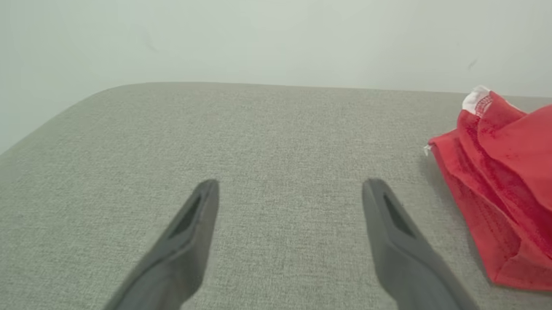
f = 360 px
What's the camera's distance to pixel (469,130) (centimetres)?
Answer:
25.8 centimetres
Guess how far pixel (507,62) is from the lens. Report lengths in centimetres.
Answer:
61.4 centimetres
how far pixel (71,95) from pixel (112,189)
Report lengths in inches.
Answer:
21.1 inches
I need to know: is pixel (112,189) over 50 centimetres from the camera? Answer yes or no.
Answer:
no
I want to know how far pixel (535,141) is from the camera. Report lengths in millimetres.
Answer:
245 millimetres
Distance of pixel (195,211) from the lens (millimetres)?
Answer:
95 millimetres
